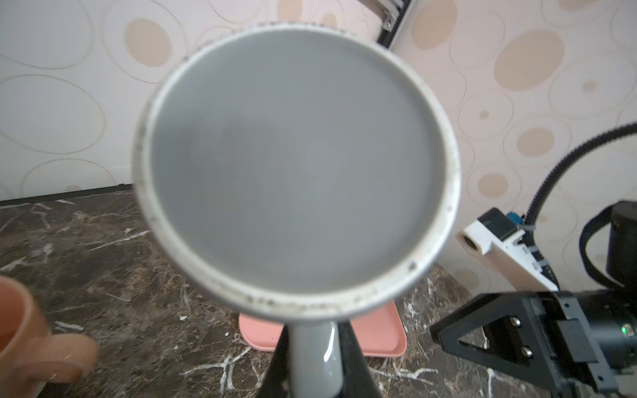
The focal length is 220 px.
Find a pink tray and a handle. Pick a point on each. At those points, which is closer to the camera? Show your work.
Pink tray: pixel (379, 330), depth: about 36.9 cm
Handle: pixel (315, 343), depth: about 6.1 cm
Comparison: 6.1 < 36.9
Closer to the camera: handle
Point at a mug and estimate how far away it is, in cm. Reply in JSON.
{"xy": [60, 366], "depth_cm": 16.1}
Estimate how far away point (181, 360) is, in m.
0.25
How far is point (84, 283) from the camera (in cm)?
26.4
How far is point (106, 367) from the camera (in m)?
0.22
